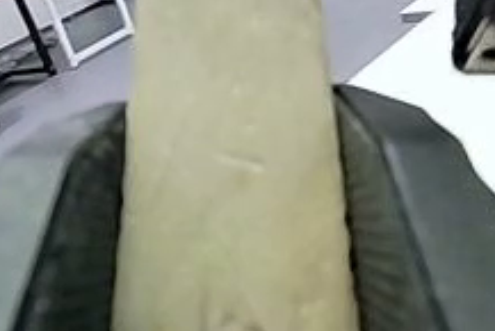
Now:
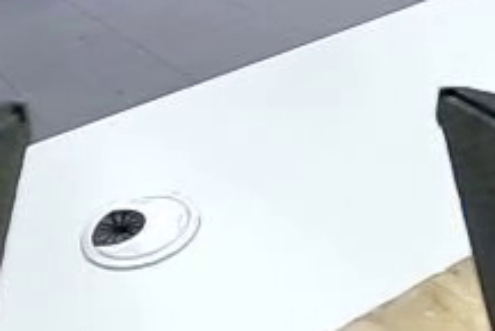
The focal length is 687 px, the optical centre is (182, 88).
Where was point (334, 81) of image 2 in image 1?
hidden
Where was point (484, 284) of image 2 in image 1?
on the gripper
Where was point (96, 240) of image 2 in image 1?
out of view
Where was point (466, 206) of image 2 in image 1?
on the gripper
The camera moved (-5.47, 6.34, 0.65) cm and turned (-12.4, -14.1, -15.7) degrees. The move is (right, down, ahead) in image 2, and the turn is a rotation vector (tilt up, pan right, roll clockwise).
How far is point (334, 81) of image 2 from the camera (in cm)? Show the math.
In image 1: hidden, so can't triangulate
Depth ≈ 45.3 cm
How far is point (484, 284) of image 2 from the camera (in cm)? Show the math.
In image 1: it moves with the camera, so can't triangulate
Depth ≈ 8.7 cm
